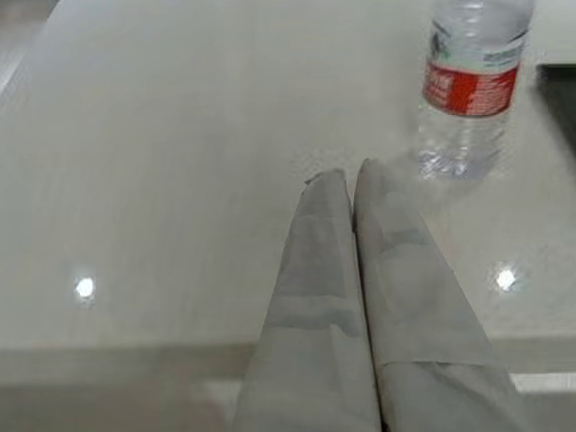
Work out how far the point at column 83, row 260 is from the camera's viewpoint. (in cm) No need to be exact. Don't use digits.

Forty-three centimetres

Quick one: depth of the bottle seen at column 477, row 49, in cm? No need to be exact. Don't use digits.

Forty-two centimetres

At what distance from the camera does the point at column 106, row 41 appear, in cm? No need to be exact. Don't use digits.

Sixty-eight centimetres

